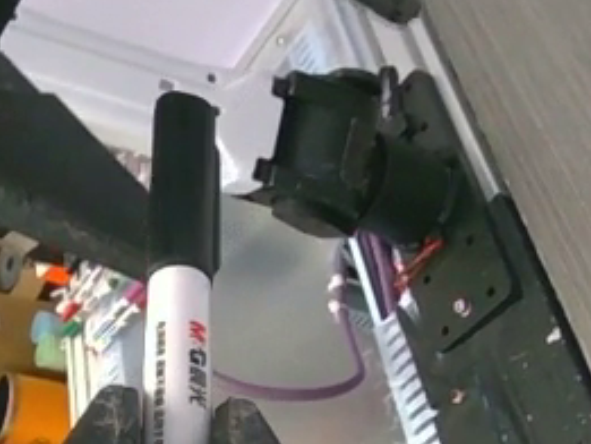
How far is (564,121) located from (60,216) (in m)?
0.452

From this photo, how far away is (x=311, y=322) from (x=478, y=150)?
187mm

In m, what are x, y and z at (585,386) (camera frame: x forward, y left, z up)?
(0.517, -0.148, -0.086)

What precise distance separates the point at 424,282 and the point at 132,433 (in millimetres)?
526

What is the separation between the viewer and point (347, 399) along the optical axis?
0.673 m

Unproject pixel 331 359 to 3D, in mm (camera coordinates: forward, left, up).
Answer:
(700, -24, -98)

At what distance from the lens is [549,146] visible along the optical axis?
1.924 feet

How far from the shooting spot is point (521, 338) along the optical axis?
56.0 centimetres

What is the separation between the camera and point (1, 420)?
9.753 feet

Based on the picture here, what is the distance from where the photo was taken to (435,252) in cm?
62.7

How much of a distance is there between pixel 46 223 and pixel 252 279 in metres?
0.649

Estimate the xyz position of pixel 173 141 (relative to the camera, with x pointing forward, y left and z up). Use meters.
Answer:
(0.144, 0.018, 0.012)

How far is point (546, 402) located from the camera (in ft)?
1.755

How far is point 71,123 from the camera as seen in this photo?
20.7cm

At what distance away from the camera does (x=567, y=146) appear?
57.5 cm

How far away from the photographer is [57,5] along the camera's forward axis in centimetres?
84.0
